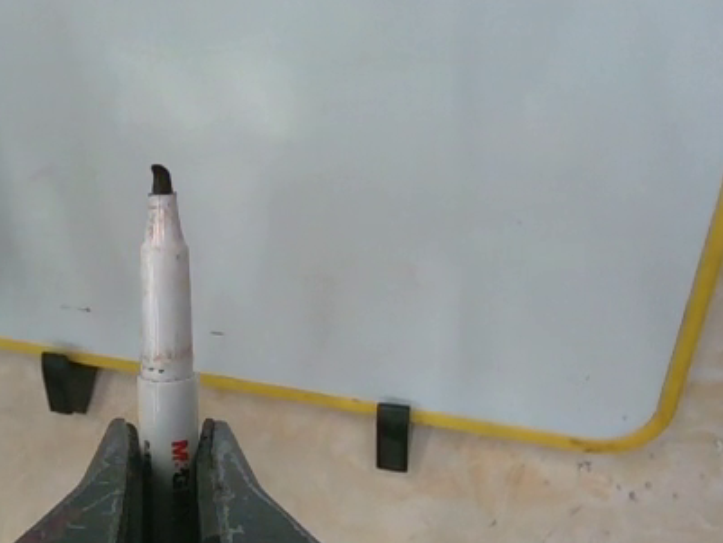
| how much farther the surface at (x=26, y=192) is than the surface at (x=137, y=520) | 22.5 cm |
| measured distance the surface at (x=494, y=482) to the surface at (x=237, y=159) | 17.1 cm |
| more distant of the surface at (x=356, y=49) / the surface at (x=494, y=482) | the surface at (x=494, y=482) |
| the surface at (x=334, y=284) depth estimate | 30.6 cm |
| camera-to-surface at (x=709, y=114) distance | 25.5 cm |
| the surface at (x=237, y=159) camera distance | 29.1 cm |
